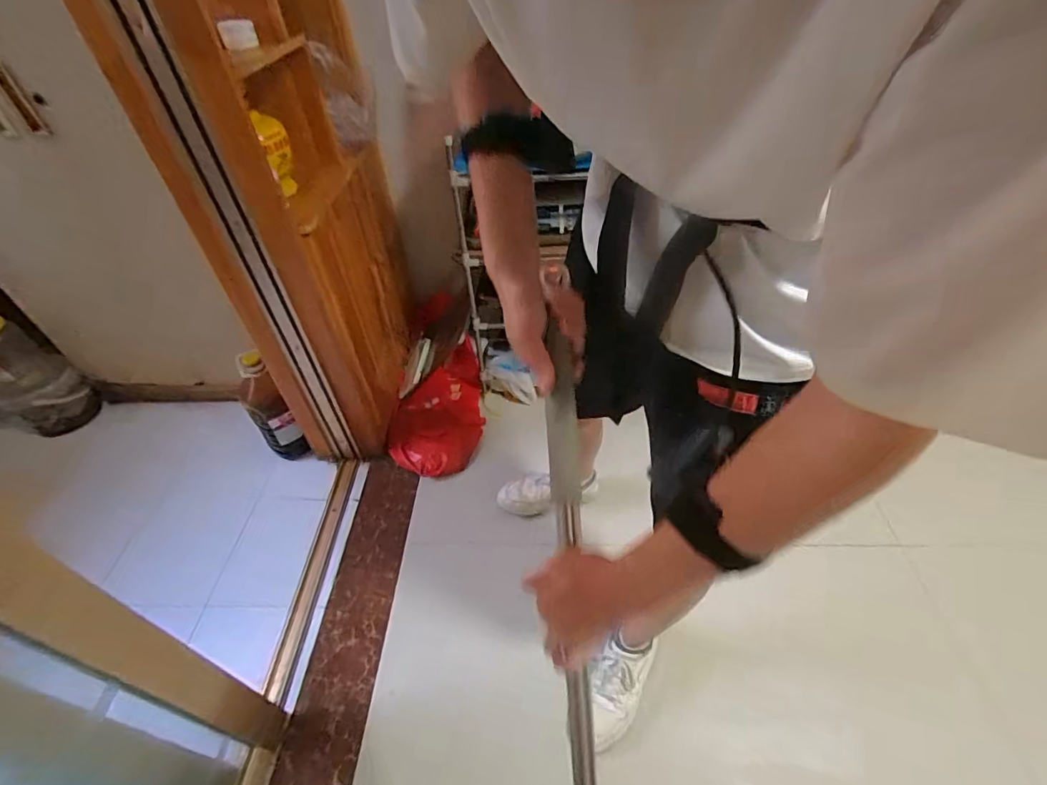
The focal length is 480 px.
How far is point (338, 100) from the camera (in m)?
1.071
